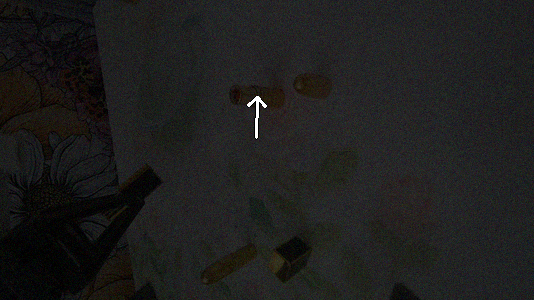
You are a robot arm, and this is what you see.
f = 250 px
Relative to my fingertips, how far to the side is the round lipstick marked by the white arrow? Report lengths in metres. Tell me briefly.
Best guess: 0.016 metres left.
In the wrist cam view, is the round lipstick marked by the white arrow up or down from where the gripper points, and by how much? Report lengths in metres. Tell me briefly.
I'd say 0.026 metres up.
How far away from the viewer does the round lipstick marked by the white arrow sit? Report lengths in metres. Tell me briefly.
The round lipstick marked by the white arrow sits about 0.232 metres away.
